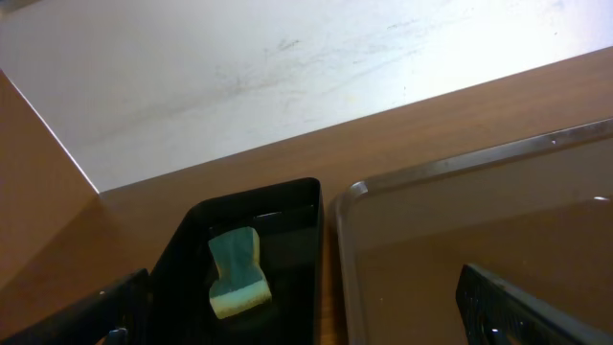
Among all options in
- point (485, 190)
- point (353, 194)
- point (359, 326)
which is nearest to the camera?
point (359, 326)

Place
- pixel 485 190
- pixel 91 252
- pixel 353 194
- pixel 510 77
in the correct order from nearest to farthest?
pixel 485 190, pixel 353 194, pixel 91 252, pixel 510 77

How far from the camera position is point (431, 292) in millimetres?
255

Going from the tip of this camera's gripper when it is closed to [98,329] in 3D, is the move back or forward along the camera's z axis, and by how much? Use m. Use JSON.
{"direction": "back", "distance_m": 0.024}

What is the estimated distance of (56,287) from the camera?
44.0 cm

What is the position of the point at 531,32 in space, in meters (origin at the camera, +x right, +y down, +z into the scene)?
(0.386, -0.242, 0.529)

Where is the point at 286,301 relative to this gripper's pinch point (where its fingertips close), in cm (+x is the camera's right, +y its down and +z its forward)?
(-1.8, 8.8, 19.9)

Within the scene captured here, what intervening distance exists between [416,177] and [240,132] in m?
0.372

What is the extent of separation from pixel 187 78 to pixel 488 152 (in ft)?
1.665

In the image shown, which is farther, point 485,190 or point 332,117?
point 332,117

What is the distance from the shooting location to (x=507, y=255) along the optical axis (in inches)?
10.32

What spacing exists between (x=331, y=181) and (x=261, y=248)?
14.1 cm

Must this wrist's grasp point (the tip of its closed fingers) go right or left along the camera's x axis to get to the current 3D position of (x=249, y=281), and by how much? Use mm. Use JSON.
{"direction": "left", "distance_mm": 53}

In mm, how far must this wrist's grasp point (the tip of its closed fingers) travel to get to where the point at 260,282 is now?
209

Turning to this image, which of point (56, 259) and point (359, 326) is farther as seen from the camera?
point (56, 259)

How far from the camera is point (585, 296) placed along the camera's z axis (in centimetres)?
21.7

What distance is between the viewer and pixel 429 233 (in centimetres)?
30.8

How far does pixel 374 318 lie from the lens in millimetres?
252

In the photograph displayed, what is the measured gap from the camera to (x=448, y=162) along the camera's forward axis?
38.2 cm

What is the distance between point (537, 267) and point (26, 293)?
63.7 cm

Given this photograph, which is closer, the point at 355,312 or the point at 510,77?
the point at 355,312

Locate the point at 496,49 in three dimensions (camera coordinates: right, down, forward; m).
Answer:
(0.335, -0.218, 0.544)

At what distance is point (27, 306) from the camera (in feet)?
1.382

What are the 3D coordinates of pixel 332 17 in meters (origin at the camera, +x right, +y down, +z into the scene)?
(0.044, -0.261, 0.521)

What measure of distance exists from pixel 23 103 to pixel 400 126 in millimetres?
714

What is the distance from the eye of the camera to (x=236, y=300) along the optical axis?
287 mm

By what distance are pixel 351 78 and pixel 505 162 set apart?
1.000ft
